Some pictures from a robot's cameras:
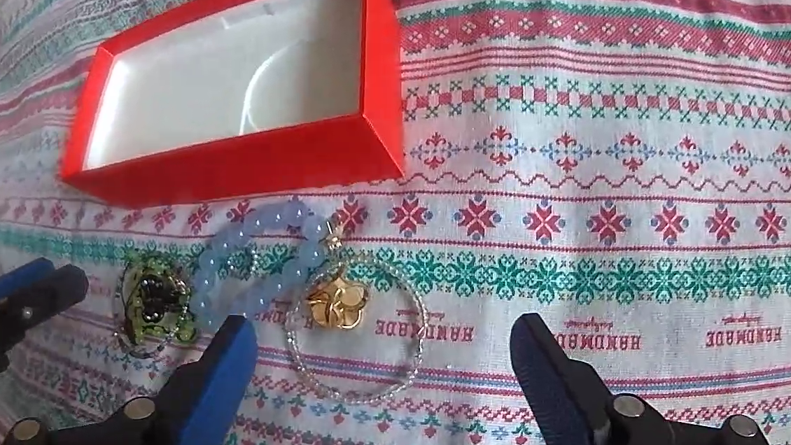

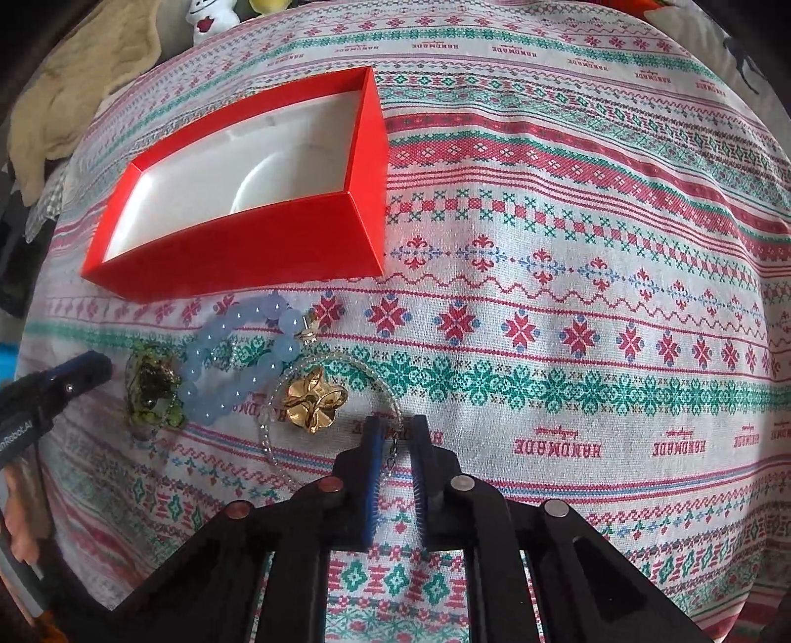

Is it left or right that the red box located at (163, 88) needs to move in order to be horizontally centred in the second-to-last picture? right
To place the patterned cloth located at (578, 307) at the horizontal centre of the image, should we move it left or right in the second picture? left
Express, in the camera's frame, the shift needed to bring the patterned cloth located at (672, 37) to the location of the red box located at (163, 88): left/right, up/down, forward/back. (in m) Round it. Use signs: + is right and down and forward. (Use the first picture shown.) [-0.27, +0.02, +0.04]
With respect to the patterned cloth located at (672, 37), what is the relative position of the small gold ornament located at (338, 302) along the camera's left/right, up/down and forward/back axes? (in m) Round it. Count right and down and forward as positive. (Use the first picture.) [-0.17, +0.13, +0.01]
